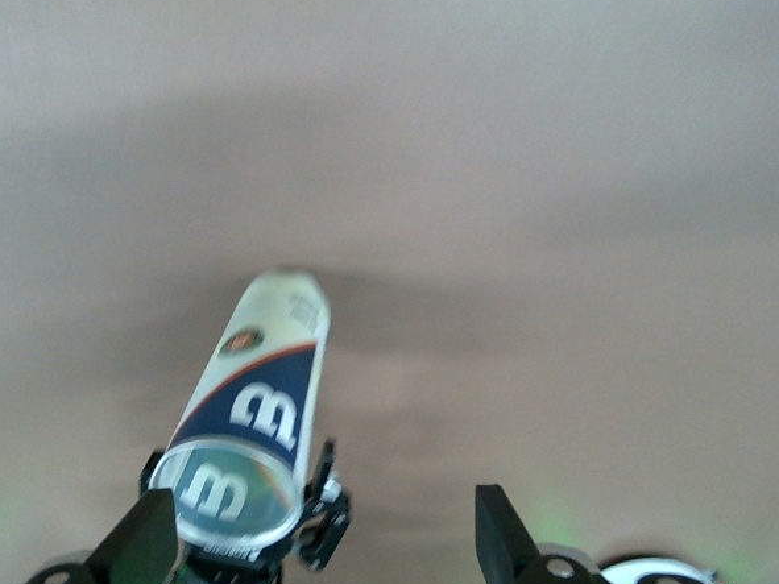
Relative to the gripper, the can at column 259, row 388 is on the left.
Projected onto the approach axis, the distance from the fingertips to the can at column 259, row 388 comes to 11.6 cm.
